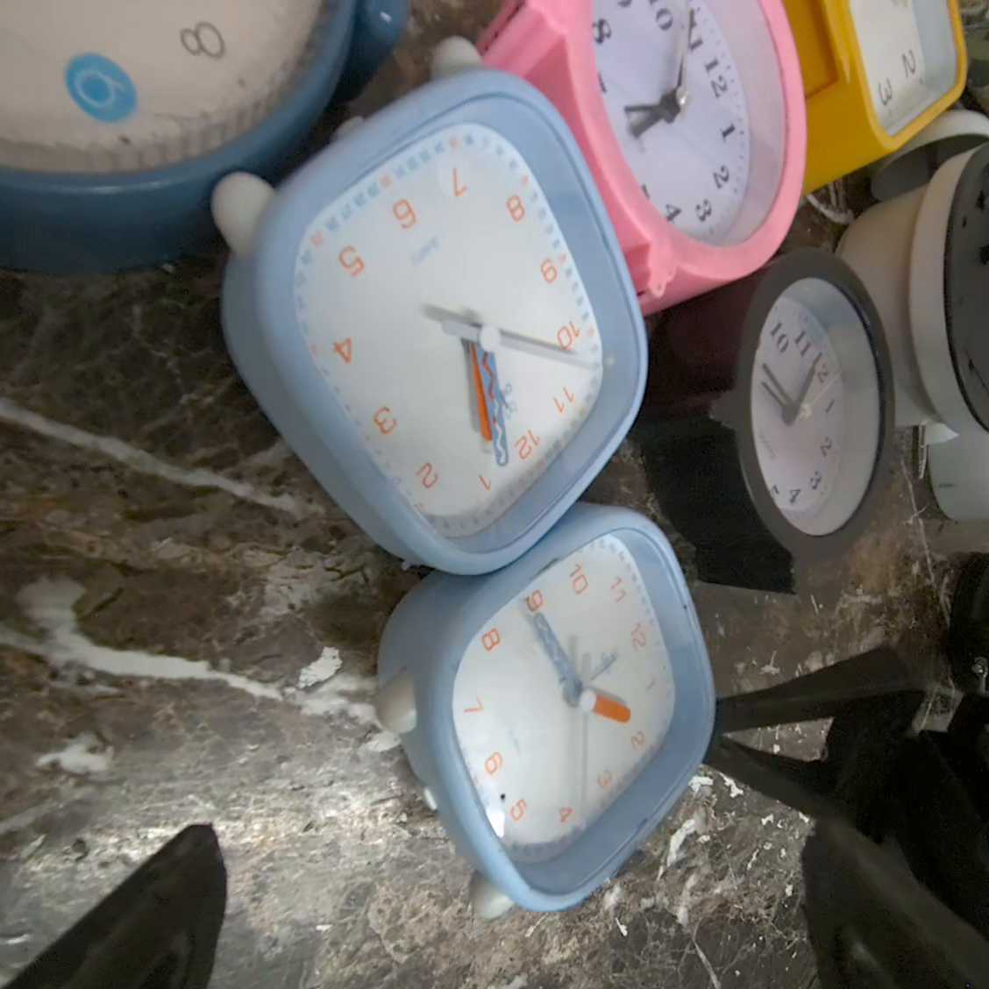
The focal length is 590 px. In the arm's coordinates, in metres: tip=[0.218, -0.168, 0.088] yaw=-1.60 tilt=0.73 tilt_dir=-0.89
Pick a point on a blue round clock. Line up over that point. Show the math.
Blue round clock: at (545, 673)
Spot straight below the gripper: (349, 717)
Error right in the picture ≈ 0.046 m
Error up in the picture ≈ 0.010 m
Picture right, in the arm's axes = (cos(yaw), sin(yaw)) = (cos(-1.60), sin(-1.60)) = (-0.029, -1.000)
Picture up, in the arm's axes = (-sin(yaw), cos(yaw)) = (1.000, -0.029)
Move = error right × picture right + error up × picture up = 0.046 × (-0.029, -1.000) + 0.010 × (1.000, -0.029) = (0.009, -0.046) m
Target = tip + move = (0.218, -0.168) + (0.009, -0.046) = (0.227, -0.214) m
Distance to move = √(0.009² + (-0.046)²) = 0.047 m
Already lined up (within 0.02 m)? 0.047 ≥ 0.02, so no
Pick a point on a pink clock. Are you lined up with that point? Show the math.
Pink clock: at (673, 89)
Spot straight below the gripper: (349, 717)
Error right in the picture ≈ 0.090 m
Error up in the picture ≈ 0.172 m
Picture right, in the arm's axes = (cos(yaw), sin(yaw)) = (cos(-1.60), sin(-1.60)) = (-0.029, -1.000)
Picture up, in the arm's axes = (-sin(yaw), cos(yaw)) = (1.000, -0.029)
Move = error right × picture right + error up × picture up = 0.090 × (-0.029, -1.000) + 0.172 × (1.000, -0.029) = (0.169, -0.095) m
Target = tip + move = (0.218, -0.168) + (0.169, -0.095) = (0.387, -0.263) m
Distance to move = √(0.169² + (-0.095)²) = 0.194 m
Lined up (within 0.02 m)? 0.194 ≥ 0.02, so no
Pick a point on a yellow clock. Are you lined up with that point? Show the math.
Yellow clock: at (855, 78)
Spot straight below the gripper: (349, 717)
Error right in the picture ≈ 0.171 m
Error up in the picture ≈ 0.197 m
Picture right, in the arm's axes = (cos(yaw), sin(yaw)) = (cos(-1.60), sin(-1.60)) = (-0.029, -1.000)
Picture up, in the arm's axes = (-sin(yaw), cos(yaw)) = (1.000, -0.029)
Move = error right × picture right + error up × picture up = 0.171 × (-0.029, -1.000) + 0.197 × (1.000, -0.029) = (0.192, -0.177) m
Target = tip + move = (0.218, -0.168) + (0.192, -0.177) = (0.410, -0.345) m
Distance to move = √(0.192² + (-0.177)²) = 0.261 m
Lined up (within 0.02 m)? 0.261 ≥ 0.02, so no
